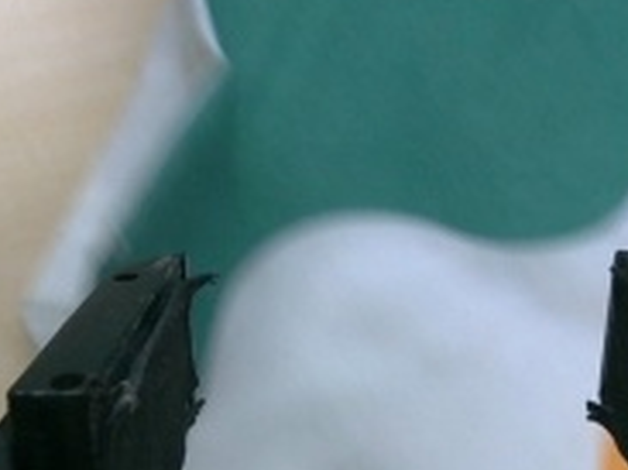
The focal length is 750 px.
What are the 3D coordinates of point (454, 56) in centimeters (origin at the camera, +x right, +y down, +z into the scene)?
(4.7, -5.9, 24.5)

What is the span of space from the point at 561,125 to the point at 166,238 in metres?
0.129

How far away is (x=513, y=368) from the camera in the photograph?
7.28 inches

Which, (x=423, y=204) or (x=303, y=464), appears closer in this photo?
(x=303, y=464)

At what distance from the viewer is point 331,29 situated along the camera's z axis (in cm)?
24.2

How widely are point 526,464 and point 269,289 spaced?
2.95 inches

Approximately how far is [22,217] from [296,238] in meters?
0.069

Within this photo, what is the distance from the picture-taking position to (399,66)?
9.39 inches

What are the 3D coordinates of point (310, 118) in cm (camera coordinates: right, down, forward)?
(-0.1, -3.4, 22.0)

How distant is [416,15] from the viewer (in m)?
0.253

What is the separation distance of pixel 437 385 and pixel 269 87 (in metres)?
0.101

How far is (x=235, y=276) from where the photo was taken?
19.0 centimetres

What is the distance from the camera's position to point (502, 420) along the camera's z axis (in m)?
0.177

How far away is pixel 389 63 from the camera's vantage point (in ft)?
0.782

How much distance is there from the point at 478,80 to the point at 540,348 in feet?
0.309

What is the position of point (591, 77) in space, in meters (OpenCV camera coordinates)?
(0.095, -0.054, 0.250)

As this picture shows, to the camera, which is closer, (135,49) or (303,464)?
(303,464)

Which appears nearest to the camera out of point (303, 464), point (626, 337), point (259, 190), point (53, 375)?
point (53, 375)

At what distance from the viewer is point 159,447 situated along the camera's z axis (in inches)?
3.25

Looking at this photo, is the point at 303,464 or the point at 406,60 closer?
the point at 303,464

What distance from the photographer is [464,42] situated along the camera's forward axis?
0.249 meters

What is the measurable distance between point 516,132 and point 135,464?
183 millimetres

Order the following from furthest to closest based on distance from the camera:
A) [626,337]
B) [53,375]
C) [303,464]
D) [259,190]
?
[259,190] → [303,464] → [626,337] → [53,375]
